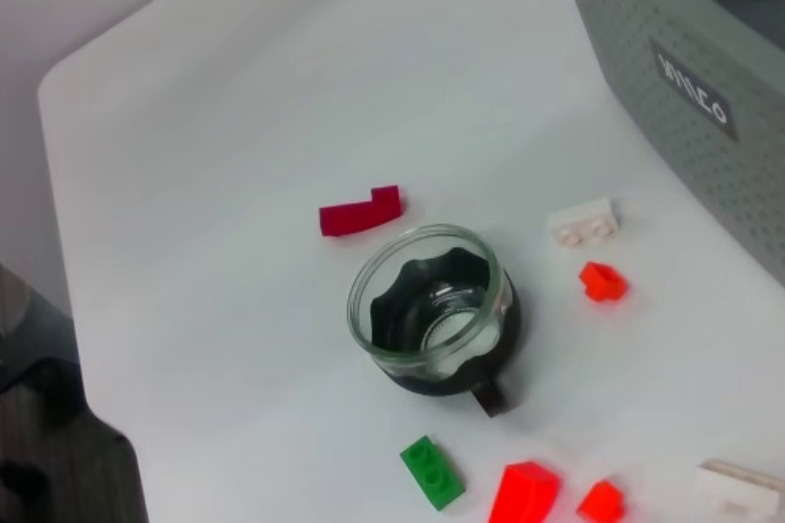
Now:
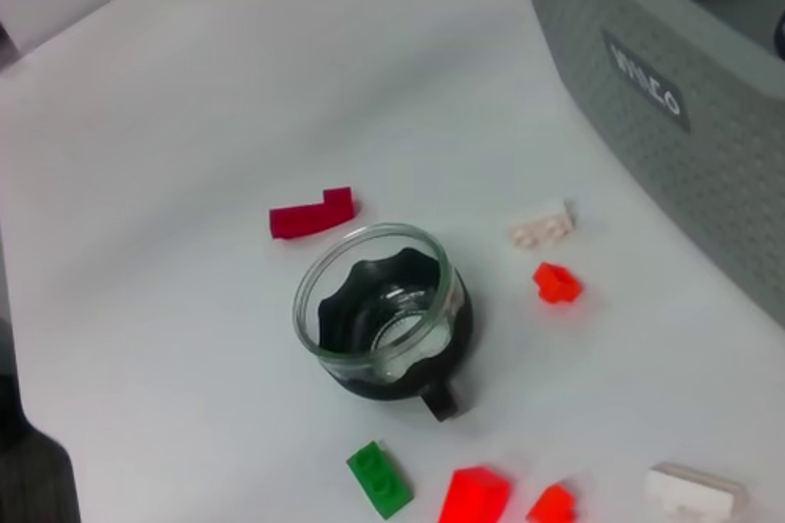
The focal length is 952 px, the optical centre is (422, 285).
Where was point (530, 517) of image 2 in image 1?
[580, 511]
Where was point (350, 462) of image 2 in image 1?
[403, 455]
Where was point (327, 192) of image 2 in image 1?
[374, 191]
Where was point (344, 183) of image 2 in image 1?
[390, 182]
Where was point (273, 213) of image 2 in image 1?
[322, 211]
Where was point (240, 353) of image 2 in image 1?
[294, 348]
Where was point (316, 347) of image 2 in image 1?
[369, 345]
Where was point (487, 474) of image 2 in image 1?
[538, 469]
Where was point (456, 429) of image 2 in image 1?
[505, 424]
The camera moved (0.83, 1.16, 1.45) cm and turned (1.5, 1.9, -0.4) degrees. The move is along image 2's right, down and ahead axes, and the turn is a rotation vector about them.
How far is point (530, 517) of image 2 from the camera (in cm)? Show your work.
Same point in image 1: (580, 511)
Lens distortion: small
Corrected for the turn = (580, 511) rotated by (-1.5, -1.9, 0.4) degrees = (547, 537)
Shift in y = 537 - 517 = 20 px
Pixels from centre = 537 - 285 = 252 px
Depth = (focal length * move down - pixels from centre * move ahead) / shift = (952 * 1.16 - 252 * 1.45) / 20 = (1104.32 - 365.4) / 20 = 738.92 / 20 = 36.9 cm
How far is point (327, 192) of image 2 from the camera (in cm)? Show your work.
Same point in image 1: (374, 191)
Lens distortion: small
Corrected for the turn = (374, 191) rotated by (-1.5, -1.9, 0.4) degrees = (343, 215)
Shift in y = 215 - 192 = 23 px
Pixels from centre = 215 - 285 = -70 px
Depth = (focal length * move down - pixels from centre * move ahead) / shift = (952 * 1.16 - (-70) * 1.45) / 23 = (1104.32 - (-101.5)) / 23 = 1205.82 / 23 = 52.4 cm
